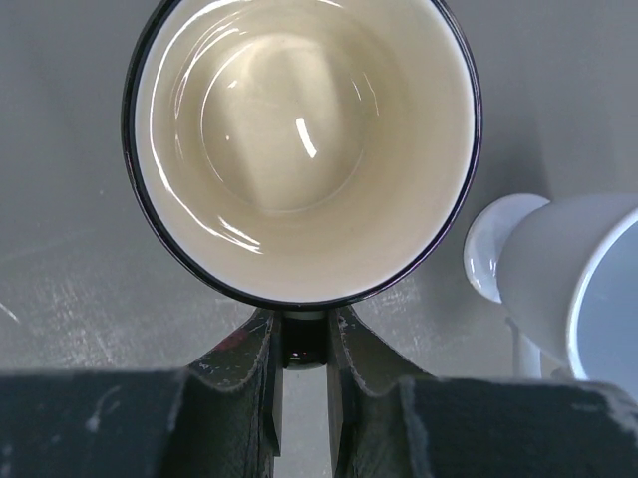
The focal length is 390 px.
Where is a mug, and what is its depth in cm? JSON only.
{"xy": [302, 133], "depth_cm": 12.9}
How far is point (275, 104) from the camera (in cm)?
12.5
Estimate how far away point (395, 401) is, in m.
0.040
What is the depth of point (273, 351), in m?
0.086
